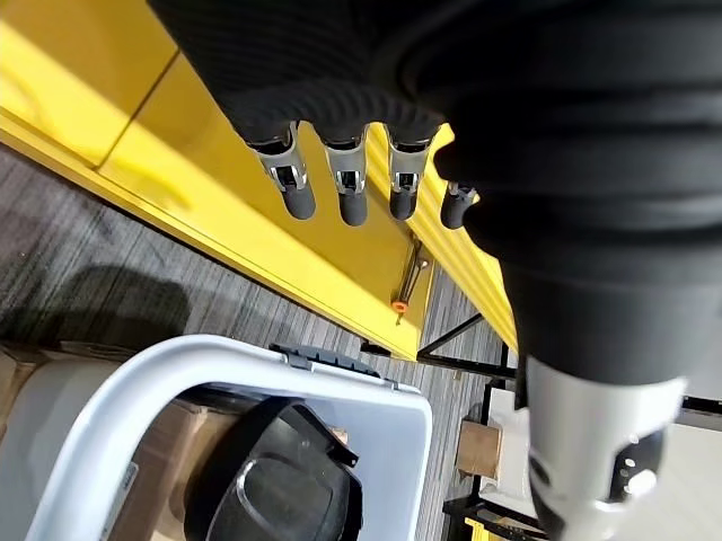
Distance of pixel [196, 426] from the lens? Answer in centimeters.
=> 27.1 centimeters
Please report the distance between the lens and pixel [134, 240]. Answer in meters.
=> 0.588 meters
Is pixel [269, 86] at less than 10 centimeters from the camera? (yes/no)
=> Yes
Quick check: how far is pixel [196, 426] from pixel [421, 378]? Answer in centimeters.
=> 98.0 centimeters
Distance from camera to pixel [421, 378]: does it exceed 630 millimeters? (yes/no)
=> Yes
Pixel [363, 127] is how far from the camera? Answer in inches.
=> 5.0 inches
